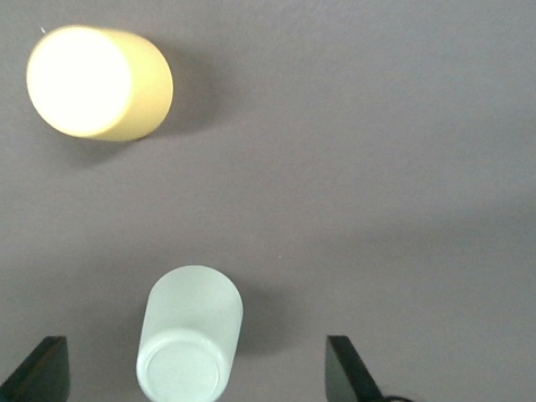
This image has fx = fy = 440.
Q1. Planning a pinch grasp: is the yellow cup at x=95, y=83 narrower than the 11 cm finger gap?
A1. yep

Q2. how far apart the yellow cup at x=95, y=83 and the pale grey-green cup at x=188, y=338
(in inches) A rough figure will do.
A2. That's roughly 6 in.

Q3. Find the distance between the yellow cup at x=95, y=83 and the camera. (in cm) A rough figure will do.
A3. Roughly 23 cm.

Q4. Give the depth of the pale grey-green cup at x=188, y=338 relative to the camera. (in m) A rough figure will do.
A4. Looks like 0.25 m.

